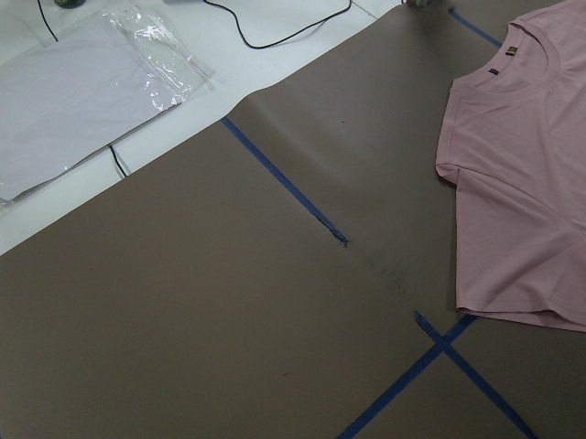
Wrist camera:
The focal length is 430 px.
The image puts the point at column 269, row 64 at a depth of 30.9 inches.
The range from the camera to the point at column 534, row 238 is 19.3 inches.
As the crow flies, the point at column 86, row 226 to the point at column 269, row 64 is 17.7 inches.
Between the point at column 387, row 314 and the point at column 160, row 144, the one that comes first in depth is the point at column 387, row 314.
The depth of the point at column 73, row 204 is 26.0 inches.
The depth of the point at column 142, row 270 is 19.3 inches.
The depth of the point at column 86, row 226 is 20.5 inches.
